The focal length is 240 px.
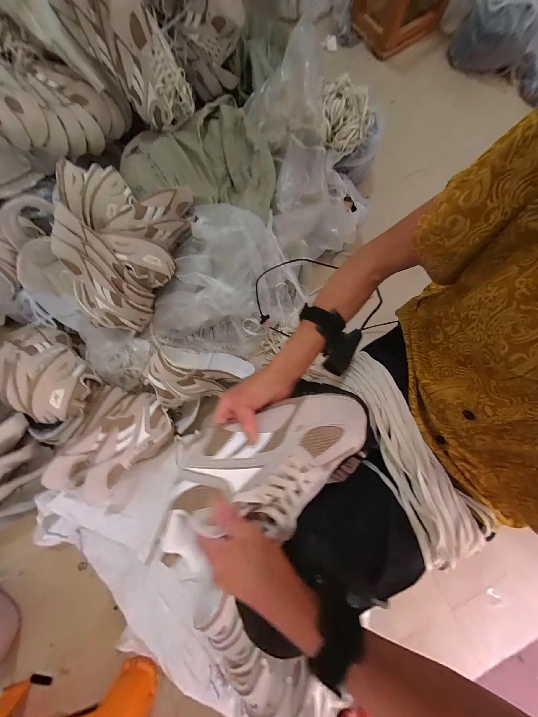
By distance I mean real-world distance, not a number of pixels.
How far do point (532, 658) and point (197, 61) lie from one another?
1857 millimetres

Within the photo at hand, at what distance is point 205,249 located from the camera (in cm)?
63.5

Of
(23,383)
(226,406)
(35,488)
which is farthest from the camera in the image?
(35,488)

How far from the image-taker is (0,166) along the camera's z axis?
669mm

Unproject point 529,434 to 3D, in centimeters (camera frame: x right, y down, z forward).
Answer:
(23.2, 6.8, 20.9)

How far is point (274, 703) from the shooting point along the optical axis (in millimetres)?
369

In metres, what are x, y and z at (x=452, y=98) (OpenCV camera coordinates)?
(0.796, -1.126, 1.021)

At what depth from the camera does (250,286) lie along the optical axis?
67.4 centimetres

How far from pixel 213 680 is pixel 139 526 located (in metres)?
0.33

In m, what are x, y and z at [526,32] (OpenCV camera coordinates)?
(0.913, -1.156, 0.837)

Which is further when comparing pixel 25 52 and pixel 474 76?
pixel 474 76

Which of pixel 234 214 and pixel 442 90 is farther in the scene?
pixel 442 90

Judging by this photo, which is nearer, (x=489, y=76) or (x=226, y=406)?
(x=226, y=406)

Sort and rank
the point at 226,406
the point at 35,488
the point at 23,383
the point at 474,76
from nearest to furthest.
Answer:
the point at 226,406, the point at 23,383, the point at 35,488, the point at 474,76

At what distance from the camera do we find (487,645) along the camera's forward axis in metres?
0.56

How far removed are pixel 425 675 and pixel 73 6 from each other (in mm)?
1195

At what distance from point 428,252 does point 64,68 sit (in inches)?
40.95

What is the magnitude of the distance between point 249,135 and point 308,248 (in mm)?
368

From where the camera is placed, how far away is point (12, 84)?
0.58 metres

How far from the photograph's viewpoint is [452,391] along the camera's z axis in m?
0.27

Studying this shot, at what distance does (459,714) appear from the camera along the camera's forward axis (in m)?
0.15

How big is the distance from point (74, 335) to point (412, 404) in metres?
0.90

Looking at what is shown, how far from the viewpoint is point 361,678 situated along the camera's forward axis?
16.6cm
